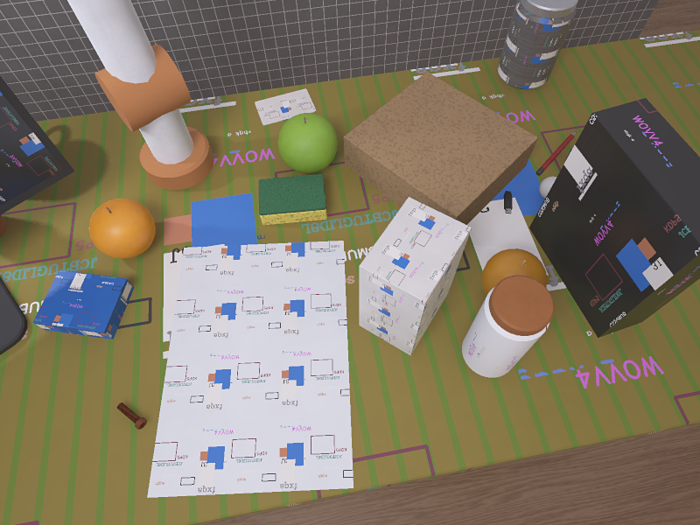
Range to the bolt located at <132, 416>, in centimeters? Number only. 52.6
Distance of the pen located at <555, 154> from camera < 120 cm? Yes
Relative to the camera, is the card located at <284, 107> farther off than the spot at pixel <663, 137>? Yes
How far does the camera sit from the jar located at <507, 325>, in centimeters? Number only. 43.2
